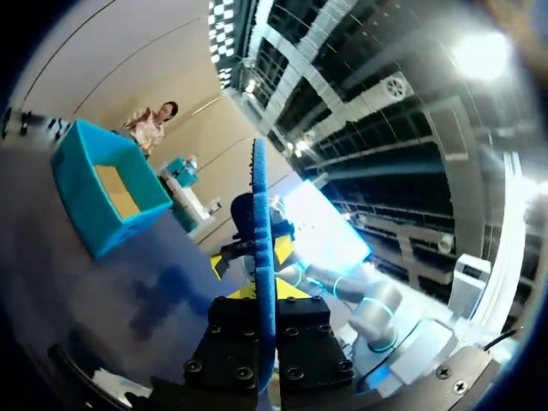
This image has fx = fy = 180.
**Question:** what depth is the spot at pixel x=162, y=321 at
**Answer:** 12.9 inches.

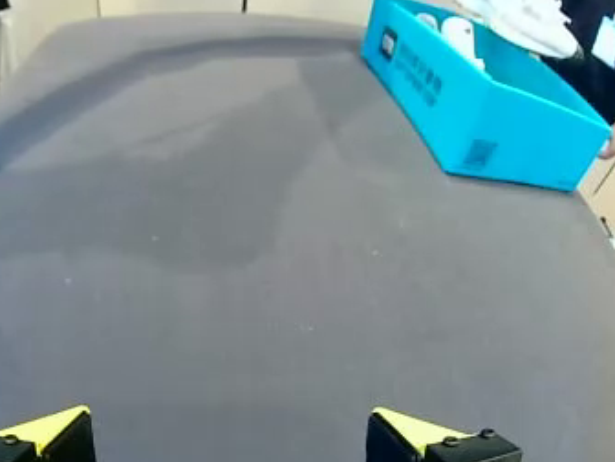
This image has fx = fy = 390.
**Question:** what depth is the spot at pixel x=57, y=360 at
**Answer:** 8.8 inches.

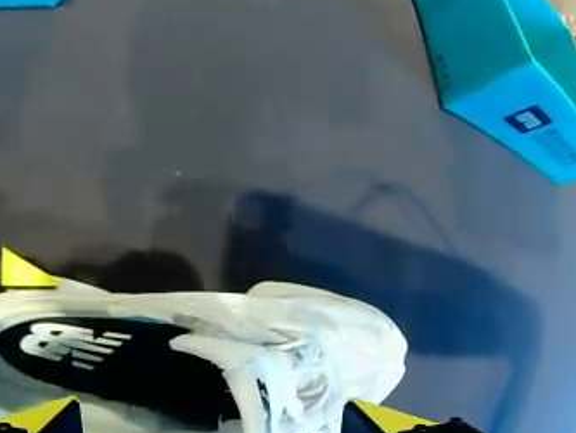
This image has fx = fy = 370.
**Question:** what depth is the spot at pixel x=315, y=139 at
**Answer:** 12.0 inches.

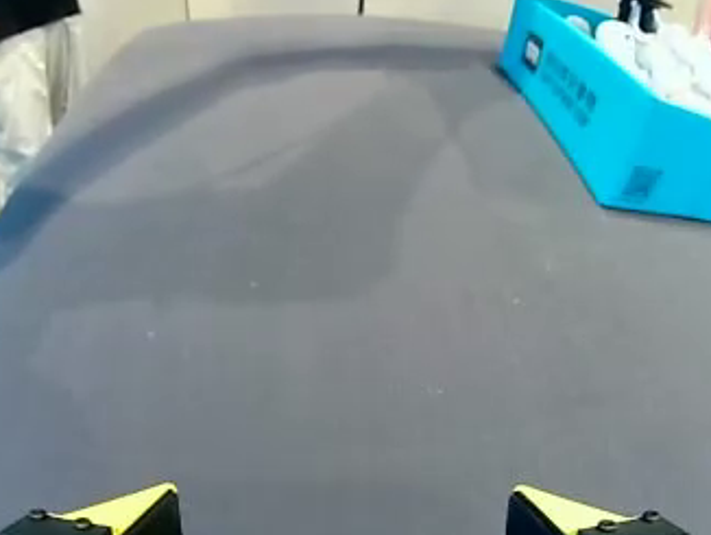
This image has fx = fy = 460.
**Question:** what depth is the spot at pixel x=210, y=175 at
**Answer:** 16.7 inches.

